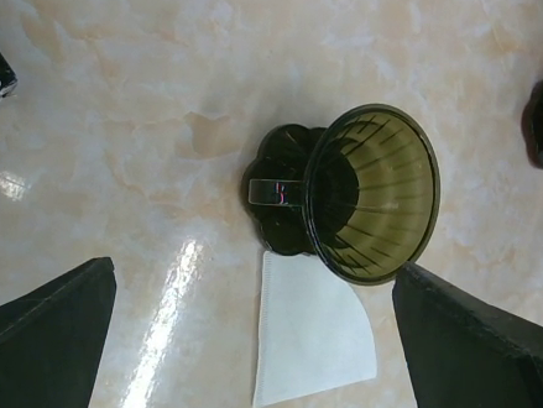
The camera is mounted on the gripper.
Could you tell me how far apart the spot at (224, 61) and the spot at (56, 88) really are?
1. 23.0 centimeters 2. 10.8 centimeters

2

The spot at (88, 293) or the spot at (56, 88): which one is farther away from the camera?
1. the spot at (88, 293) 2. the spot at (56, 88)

2

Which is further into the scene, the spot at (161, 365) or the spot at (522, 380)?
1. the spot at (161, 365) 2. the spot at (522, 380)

1

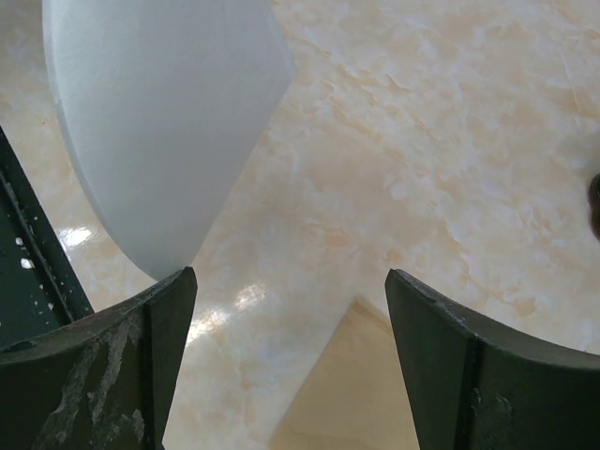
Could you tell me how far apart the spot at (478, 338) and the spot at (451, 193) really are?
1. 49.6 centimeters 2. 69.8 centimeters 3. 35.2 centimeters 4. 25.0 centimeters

4

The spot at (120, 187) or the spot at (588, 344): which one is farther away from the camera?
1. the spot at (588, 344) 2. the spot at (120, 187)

1

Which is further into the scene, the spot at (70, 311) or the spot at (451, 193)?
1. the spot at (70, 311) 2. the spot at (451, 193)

2

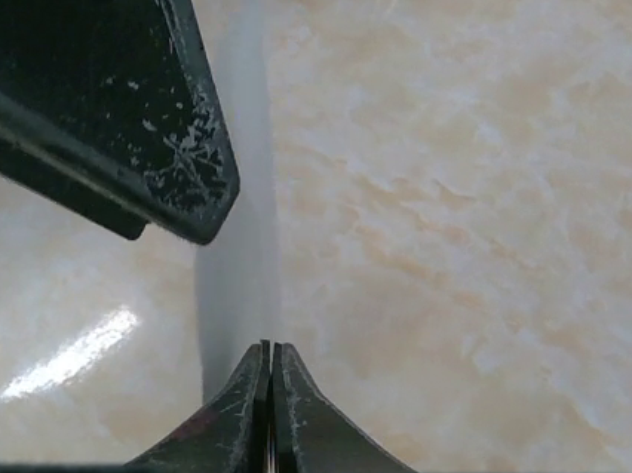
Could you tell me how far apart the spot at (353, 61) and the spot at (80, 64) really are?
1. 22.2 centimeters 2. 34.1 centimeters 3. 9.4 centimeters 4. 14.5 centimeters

2

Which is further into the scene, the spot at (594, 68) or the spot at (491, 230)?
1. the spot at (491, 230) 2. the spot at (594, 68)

2

